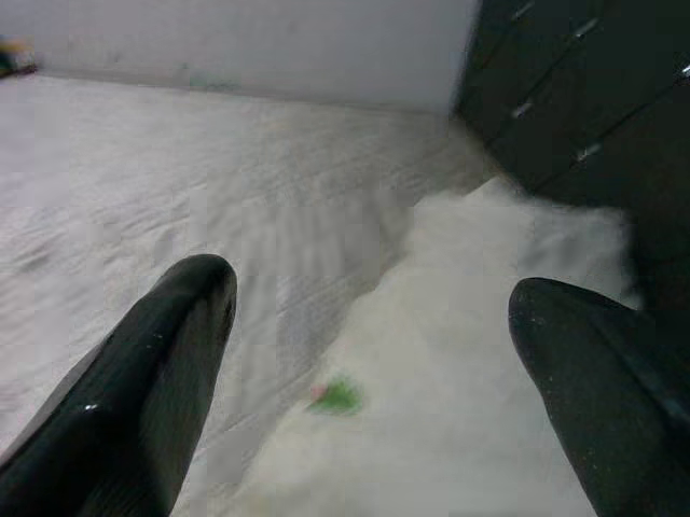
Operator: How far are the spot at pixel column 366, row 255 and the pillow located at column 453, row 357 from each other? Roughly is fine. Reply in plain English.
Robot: About 38 cm, straight-line.
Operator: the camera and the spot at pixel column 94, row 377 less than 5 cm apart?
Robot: no
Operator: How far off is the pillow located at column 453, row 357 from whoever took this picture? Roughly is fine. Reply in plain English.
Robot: Maybe 38 cm.
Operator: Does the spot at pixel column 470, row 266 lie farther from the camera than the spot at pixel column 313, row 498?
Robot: yes
